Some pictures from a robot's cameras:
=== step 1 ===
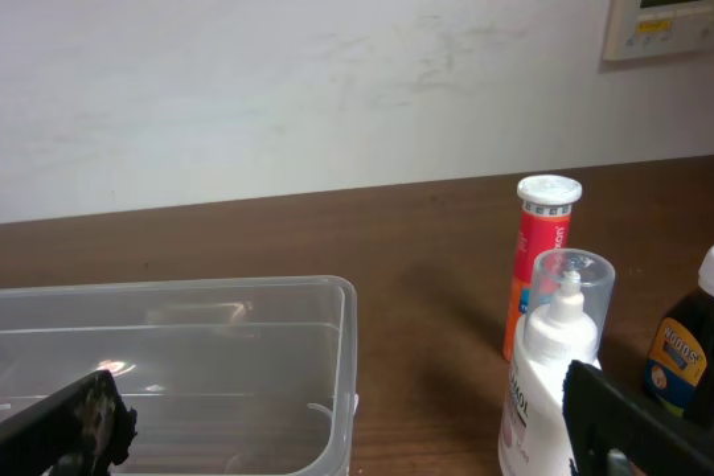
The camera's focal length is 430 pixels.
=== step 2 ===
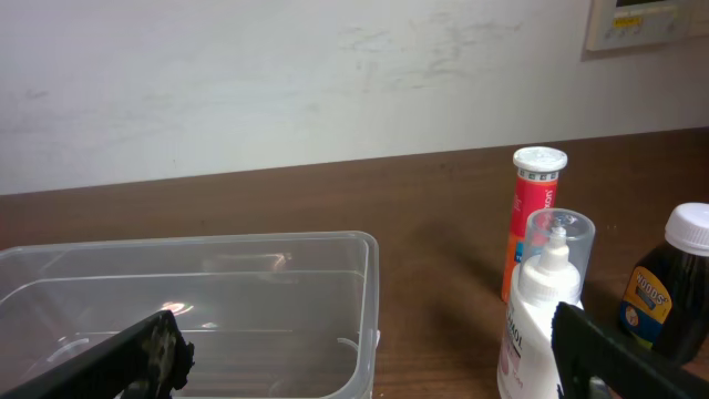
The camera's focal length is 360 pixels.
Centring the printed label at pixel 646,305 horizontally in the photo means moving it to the left.
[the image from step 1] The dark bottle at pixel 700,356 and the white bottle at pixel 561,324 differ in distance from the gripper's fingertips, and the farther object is the dark bottle.
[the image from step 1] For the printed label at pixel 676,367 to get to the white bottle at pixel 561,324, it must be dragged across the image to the left.
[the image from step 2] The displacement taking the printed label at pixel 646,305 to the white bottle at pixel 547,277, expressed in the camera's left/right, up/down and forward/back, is 0.103 m to the left, 0.033 m up and 0.062 m back.
